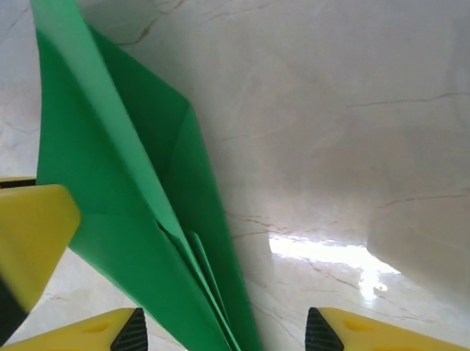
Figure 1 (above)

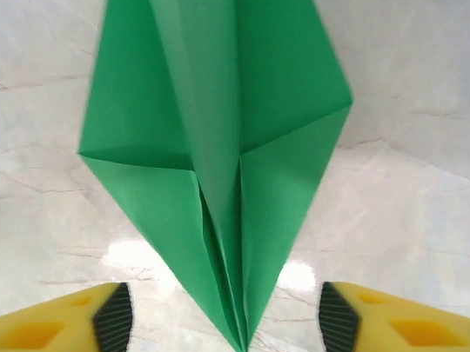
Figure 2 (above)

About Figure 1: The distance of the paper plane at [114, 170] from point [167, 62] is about 4.5 cm.
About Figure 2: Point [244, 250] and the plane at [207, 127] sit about 5.3 cm from each other.
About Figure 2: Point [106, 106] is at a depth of 12.6 cm.
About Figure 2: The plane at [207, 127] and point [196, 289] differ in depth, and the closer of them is the plane at [207, 127].
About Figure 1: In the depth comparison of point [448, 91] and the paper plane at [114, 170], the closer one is point [448, 91].
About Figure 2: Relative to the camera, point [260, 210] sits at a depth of 13.2 cm.
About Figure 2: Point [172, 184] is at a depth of 13.1 cm.
